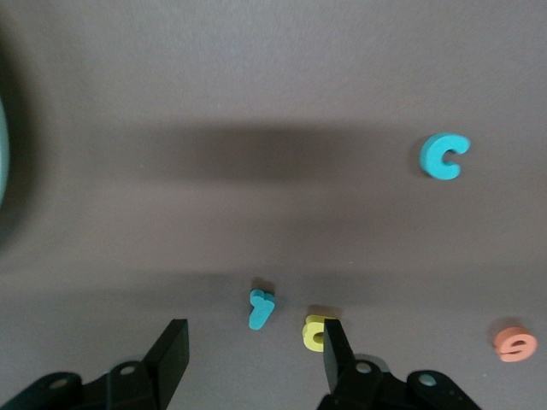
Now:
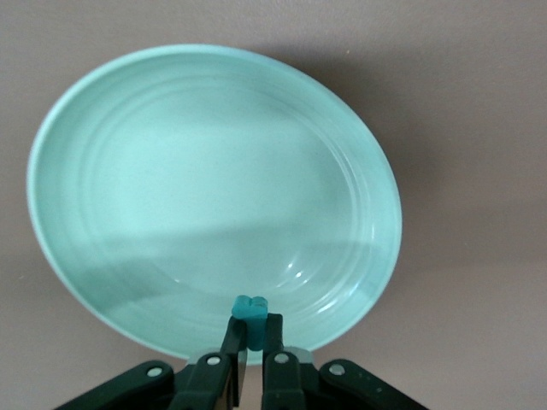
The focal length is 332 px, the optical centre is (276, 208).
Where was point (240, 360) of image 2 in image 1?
on the gripper
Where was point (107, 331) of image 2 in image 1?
out of view
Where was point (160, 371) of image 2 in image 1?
on the gripper
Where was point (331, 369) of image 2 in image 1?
on the gripper
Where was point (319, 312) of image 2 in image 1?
out of view
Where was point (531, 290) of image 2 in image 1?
[226, 237]
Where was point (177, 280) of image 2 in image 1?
out of view
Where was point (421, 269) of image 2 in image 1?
[96, 195]
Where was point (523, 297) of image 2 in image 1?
[221, 245]
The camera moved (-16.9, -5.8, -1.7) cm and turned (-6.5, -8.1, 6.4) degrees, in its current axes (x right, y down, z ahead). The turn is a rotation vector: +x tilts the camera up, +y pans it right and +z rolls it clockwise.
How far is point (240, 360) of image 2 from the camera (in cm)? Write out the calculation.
In image 1: it moves with the camera, so can't triangulate
Depth by eye ~ 13.5 cm
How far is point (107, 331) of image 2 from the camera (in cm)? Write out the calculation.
In image 1: out of view, so can't triangulate
Depth by eye ~ 25.1 cm
